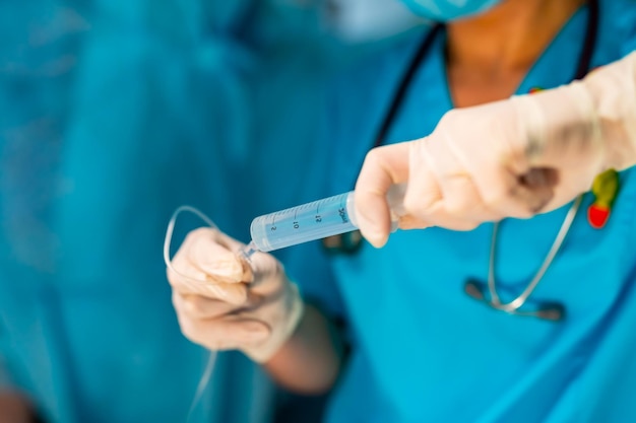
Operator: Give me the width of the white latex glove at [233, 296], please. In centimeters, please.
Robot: Roughly 9.6 cm
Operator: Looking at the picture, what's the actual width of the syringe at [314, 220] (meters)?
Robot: Roughly 0.023 m
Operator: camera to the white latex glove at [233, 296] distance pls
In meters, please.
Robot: Roughly 0.636 m
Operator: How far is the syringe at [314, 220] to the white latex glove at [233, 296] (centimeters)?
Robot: Roughly 7.8 cm
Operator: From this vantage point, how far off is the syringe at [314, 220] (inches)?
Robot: Roughly 24.1 in
